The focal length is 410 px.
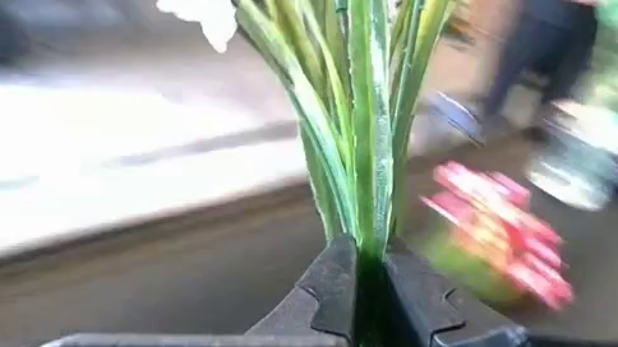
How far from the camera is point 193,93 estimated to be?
2452 millimetres

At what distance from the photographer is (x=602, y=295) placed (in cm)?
37.7

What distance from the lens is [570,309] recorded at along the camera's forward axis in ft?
1.186

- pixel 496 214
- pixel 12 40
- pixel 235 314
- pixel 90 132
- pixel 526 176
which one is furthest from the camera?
pixel 12 40

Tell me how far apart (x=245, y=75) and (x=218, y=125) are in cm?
64.9

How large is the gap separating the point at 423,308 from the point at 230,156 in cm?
197.6

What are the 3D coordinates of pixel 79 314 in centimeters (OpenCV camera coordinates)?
(-17.4, 10.7, 31.8)

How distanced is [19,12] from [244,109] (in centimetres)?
149.8

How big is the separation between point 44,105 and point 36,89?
0.180m

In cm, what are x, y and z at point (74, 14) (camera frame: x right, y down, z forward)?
(-148.2, -100.7, 269.9)

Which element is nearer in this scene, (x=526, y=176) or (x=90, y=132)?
(x=526, y=176)

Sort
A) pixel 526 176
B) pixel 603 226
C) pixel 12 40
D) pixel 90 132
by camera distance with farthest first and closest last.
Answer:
pixel 12 40 → pixel 90 132 → pixel 526 176 → pixel 603 226

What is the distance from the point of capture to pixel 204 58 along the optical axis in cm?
286.3

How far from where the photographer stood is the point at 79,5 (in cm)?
268.3

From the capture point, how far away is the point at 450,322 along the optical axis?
6.1 centimetres

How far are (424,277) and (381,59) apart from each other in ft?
0.175

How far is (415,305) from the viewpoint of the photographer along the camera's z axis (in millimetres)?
66

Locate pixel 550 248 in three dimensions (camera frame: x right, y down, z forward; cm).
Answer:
(22.8, 7.0, 37.6)

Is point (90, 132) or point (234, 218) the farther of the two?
point (90, 132)

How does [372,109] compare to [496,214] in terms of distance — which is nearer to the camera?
[372,109]

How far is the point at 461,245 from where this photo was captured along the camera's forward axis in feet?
1.266

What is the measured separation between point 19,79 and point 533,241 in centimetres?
274.3

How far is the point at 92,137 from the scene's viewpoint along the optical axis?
2.009 m
